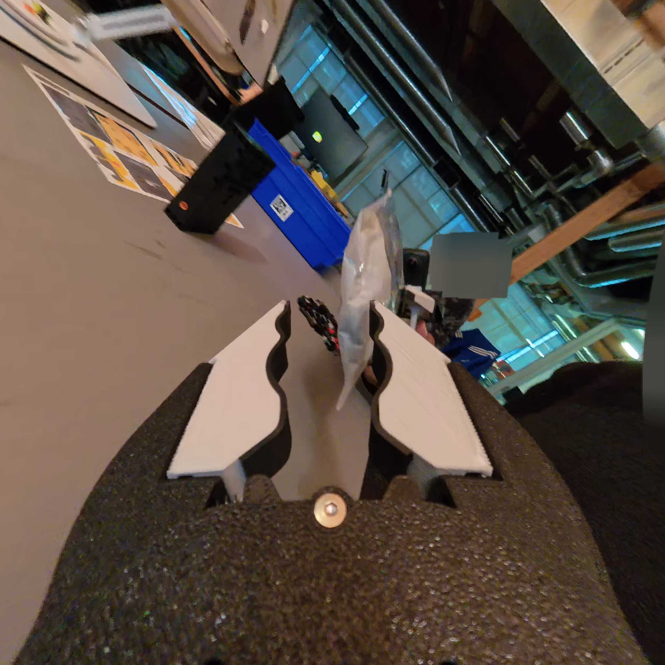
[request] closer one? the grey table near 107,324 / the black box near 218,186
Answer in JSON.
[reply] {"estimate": "grey table"}
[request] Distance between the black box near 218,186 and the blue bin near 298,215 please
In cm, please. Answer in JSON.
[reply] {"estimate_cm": 32.2}
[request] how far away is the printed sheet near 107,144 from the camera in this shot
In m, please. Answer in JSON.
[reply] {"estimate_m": 0.261}
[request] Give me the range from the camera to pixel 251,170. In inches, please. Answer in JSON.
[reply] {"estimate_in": 10.5}
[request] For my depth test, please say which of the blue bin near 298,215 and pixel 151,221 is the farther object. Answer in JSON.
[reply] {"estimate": "blue bin near 298,215"}
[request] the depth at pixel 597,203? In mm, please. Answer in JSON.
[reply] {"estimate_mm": 2378}
